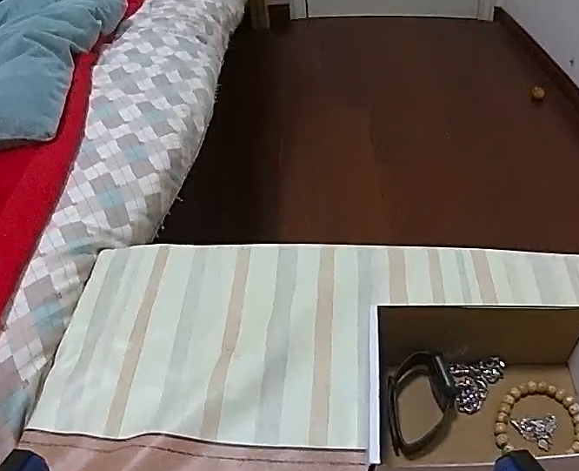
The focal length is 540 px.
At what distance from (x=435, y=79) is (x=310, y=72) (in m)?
0.44

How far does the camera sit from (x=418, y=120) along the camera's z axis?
5.176 feet

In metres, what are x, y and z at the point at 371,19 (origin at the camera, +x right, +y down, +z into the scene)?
(0.379, -0.995, 2.293)

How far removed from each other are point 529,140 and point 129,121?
4.049 feet

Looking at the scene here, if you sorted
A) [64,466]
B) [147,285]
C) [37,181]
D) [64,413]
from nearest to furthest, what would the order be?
[64,466] → [64,413] → [147,285] → [37,181]

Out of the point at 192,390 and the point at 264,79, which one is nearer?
the point at 192,390

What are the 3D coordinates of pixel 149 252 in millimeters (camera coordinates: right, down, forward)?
(-142, 15, 530)

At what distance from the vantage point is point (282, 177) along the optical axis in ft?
4.54

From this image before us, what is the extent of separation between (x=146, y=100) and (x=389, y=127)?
3.147ft

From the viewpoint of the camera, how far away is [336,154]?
1450 millimetres

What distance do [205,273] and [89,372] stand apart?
0.14m

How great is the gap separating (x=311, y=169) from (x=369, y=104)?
1.336 feet

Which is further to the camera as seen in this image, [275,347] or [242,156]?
[242,156]

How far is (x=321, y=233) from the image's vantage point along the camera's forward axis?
121.6 centimetres

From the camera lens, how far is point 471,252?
1.649 ft

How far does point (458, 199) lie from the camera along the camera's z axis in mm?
1285

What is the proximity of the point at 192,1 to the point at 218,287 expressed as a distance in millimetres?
861

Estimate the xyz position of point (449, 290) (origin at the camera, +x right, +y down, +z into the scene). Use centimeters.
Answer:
(14.6, 4.7, 46.7)

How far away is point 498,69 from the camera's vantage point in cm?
186.0

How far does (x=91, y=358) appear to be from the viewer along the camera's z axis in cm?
43.0

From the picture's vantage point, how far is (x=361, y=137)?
1.51 m

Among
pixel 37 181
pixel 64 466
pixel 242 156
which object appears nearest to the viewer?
pixel 64 466
